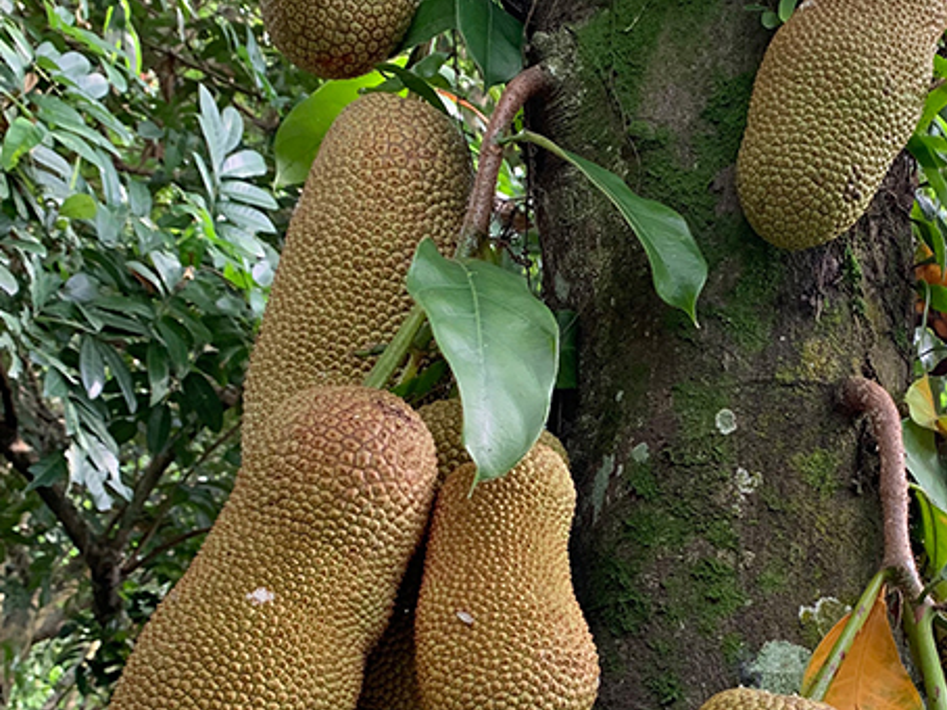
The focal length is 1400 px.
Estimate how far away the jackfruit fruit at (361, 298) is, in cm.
95.7
